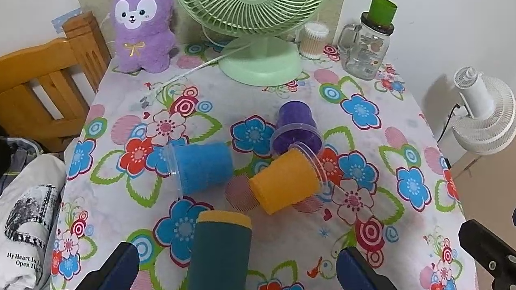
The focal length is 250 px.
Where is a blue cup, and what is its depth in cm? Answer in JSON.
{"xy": [203, 166], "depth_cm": 30.8}
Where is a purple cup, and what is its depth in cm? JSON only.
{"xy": [295, 131], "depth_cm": 32.2}
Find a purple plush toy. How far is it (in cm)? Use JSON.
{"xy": [142, 22], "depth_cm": 38.7}
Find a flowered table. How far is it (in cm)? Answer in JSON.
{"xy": [329, 270], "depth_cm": 29.5}
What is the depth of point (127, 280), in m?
0.098
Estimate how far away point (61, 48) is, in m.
0.431
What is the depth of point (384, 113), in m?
0.429
